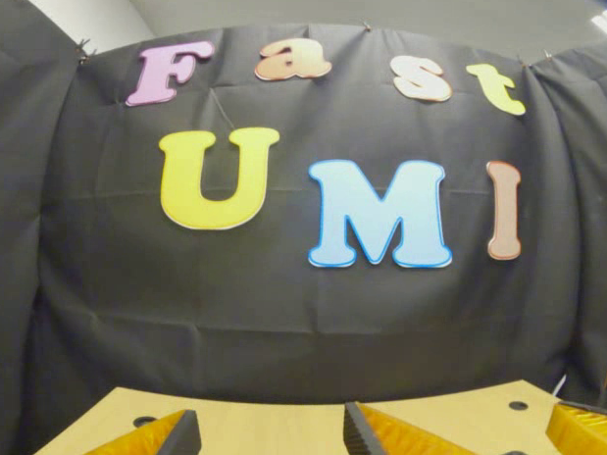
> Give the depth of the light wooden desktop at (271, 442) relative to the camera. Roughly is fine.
47cm.
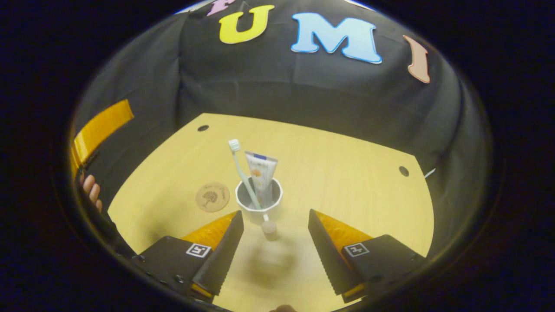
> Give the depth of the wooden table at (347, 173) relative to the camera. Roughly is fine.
36cm.
